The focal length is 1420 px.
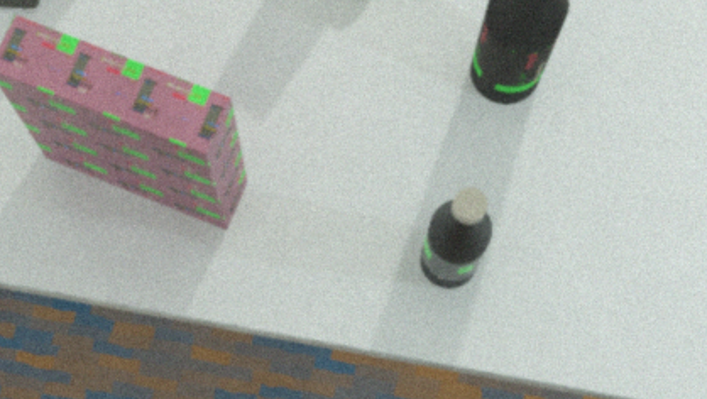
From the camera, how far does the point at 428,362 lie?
1.470m

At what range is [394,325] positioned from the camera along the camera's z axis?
1.478 meters

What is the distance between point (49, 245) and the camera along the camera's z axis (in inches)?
58.76

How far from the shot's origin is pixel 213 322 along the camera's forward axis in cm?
147.6

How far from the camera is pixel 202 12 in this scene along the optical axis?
1566 mm

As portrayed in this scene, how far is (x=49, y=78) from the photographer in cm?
125.2

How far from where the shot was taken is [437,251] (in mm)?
1366
